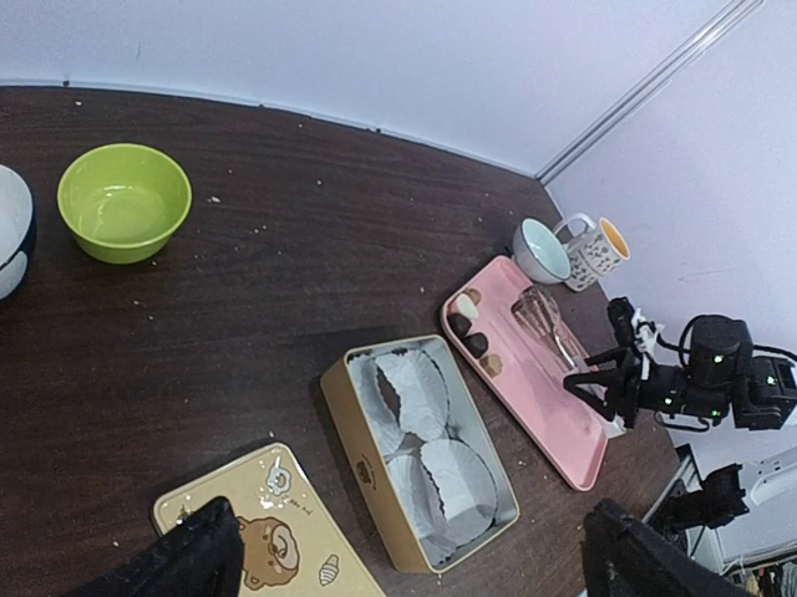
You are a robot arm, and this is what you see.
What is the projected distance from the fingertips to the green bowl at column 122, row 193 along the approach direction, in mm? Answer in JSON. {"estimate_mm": 256}
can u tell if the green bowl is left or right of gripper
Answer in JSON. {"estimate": "left"}
